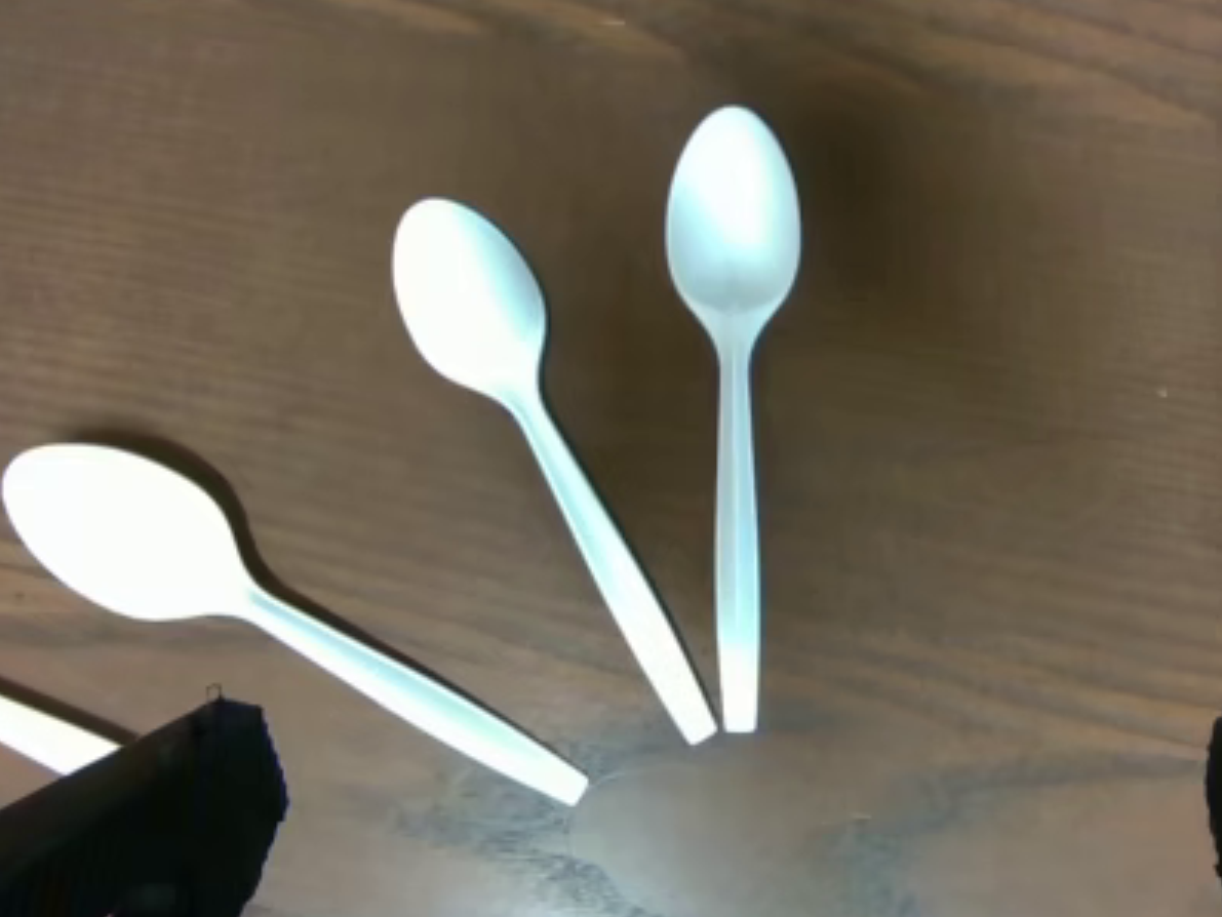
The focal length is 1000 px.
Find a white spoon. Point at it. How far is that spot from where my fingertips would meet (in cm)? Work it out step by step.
Where the fingertips would meet: pixel (722, 758), depth ≈ 9.5 cm
White spoon: pixel (734, 198), depth ≈ 27.9 cm
Ahead = object depth − fingertip depth = 27.9 − 9.5 = 18.4 cm
Right of the fingertips ≈ 0.1 cm
Down from the fingertips ≈ -9.1 cm
Straight-line distance = √(ahead² + right² + down²) = √(18.4² + 0.1² + (-9.1)²) = 20.5 cm
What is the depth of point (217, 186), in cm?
28.6
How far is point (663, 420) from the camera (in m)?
0.276
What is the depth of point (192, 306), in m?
0.278
